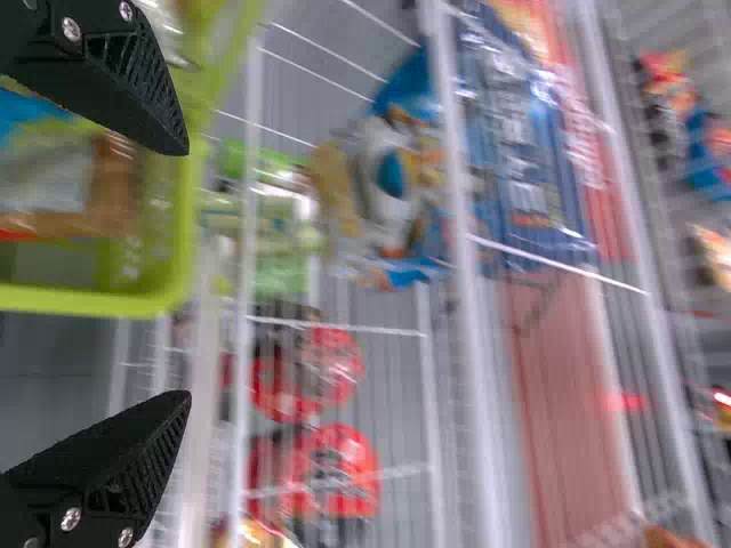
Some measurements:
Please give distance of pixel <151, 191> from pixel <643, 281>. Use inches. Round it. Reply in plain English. 16 inches or so.
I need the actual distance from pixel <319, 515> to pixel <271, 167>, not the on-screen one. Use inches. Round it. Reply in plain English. Roughly 21 inches in a straight line.
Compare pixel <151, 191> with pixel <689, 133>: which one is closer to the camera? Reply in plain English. Pixel <151, 191>.
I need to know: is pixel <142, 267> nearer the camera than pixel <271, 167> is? yes
